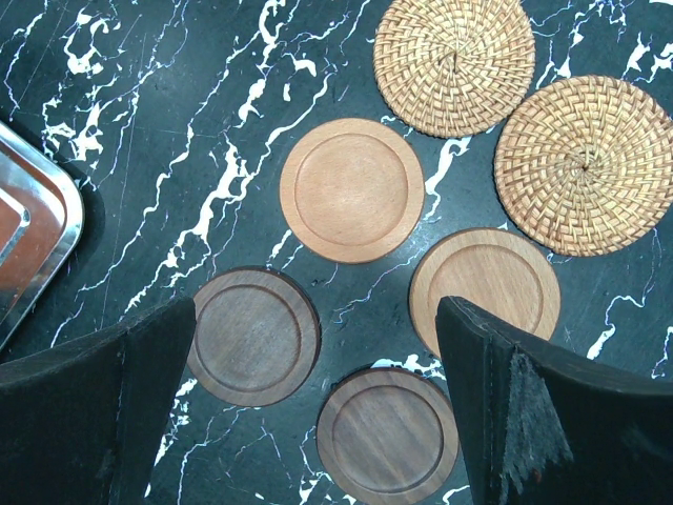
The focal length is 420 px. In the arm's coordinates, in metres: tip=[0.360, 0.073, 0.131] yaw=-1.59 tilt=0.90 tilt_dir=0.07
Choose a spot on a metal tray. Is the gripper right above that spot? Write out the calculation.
Metal tray: pixel (40, 199)
Where the gripper would land: (338, 285)
Offset right in the image ≈ -0.201 m
Offset up in the image ≈ 0.056 m
Image right, in the arm's axes = (cos(yaw), sin(yaw)) = (cos(-1.59), sin(-1.59)) = (-0.019, -1.000)
Image up, in the arm's axes = (-sin(yaw), cos(yaw)) = (1.000, -0.019)
Move = offset right × image right + offset up × image up = -0.201 × (-0.019, -1.000) + 0.056 × (1.000, -0.019) = (0.060, 0.200) m
New position = tip + move = (0.360, 0.073) + (0.060, 0.200) = (0.420, 0.273) m
Length of the move = √(0.060² + 0.200²) = 0.209 m
Lined up (within 0.02 m)? 0.209 ≥ 0.02, so no
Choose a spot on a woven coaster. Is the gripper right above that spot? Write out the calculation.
Woven coaster: pixel (585, 158)
Where the gripper would land: (338, 285)
Offset right in the image ≈ 0.150 m
Offset up in the image ≈ 0.077 m
Image right, in the arm's axes = (cos(yaw), sin(yaw)) = (cos(-1.59), sin(-1.59)) = (-0.019, -1.000)
Image up, in the arm's axes = (-sin(yaw), cos(yaw)) = (1.000, -0.019)
Move = offset right × image right + offset up × image up = 0.150 × (-0.019, -1.000) + 0.077 × (1.000, -0.019) = (0.074, -0.151) m
New position = tip + move = (0.360, 0.073) + (0.074, -0.151) = (0.434, -0.078) m
Length of the move = √(0.074² + (-0.151)²) = 0.168 m
Lined up (within 0.02 m)? 0.168 ≥ 0.02, so no
